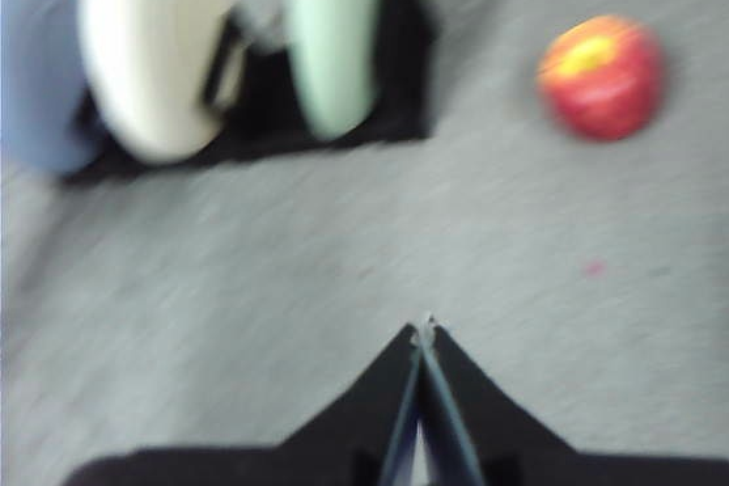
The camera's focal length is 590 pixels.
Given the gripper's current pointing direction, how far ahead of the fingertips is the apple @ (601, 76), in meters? 0.247 m
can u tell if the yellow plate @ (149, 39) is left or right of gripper left
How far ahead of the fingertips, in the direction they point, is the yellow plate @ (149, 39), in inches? 11.5 in
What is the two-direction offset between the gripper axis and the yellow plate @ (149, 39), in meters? 0.183 m to the left, 0.043 m up
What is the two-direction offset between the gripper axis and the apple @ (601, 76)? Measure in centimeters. 10.4 cm to the right, 2.5 cm up
